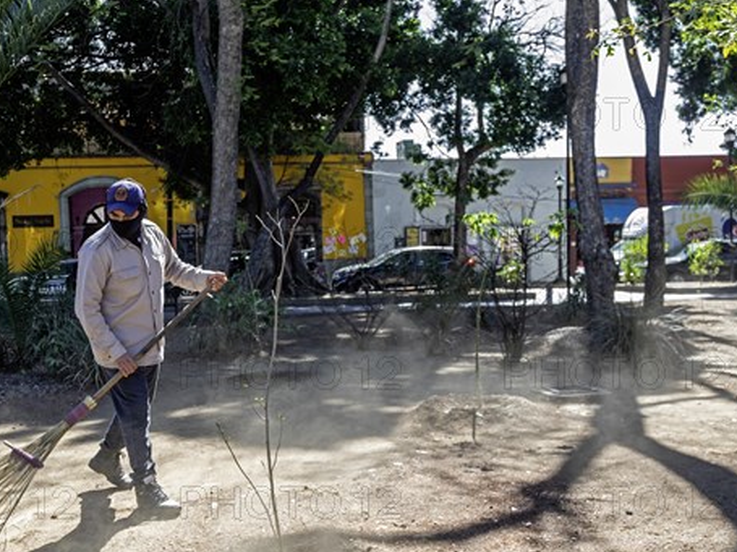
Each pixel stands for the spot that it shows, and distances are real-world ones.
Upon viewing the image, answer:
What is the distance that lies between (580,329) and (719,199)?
2.68 m

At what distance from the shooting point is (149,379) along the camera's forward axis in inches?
188

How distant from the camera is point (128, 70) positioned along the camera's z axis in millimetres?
17227

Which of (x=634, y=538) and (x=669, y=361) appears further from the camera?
(x=669, y=361)

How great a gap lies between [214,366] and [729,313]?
980 cm

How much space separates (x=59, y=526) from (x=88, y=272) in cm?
129

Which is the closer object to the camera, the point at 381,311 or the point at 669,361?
the point at 669,361

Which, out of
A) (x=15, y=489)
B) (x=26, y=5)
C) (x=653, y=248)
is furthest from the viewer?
(x=653, y=248)

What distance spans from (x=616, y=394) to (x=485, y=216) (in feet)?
7.62

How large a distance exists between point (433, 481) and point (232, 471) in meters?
1.25

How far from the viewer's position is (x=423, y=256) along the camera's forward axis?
1633cm

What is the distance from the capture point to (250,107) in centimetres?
1479

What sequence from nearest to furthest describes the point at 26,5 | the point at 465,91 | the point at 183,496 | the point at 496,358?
the point at 183,496 → the point at 26,5 → the point at 496,358 → the point at 465,91

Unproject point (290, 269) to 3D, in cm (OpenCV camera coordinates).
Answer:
(-190, -16, 2236)

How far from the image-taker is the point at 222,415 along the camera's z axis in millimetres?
7482

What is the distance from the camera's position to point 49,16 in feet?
30.1

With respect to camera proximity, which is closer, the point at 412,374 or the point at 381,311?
the point at 412,374

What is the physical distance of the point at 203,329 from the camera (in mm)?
10639

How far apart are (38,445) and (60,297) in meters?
5.98

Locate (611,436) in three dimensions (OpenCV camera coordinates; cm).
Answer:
(173, 114, 658)

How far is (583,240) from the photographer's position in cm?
1262

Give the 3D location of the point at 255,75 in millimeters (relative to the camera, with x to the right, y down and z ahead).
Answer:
(-1798, -3182, 14547)

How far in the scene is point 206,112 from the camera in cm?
1505
